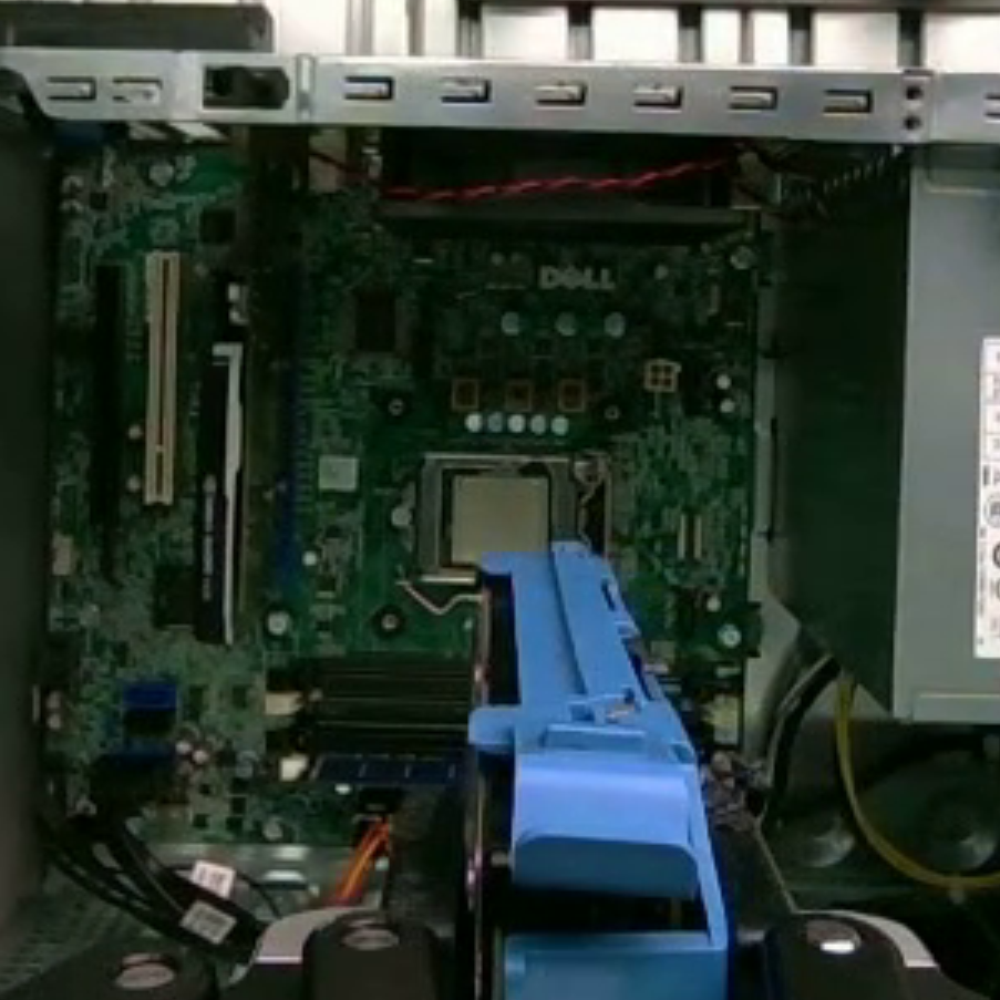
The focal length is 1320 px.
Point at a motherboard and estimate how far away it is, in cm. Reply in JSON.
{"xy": [337, 380], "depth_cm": 45.6}
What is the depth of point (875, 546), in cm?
33.4
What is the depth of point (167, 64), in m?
0.301
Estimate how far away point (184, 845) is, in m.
0.454
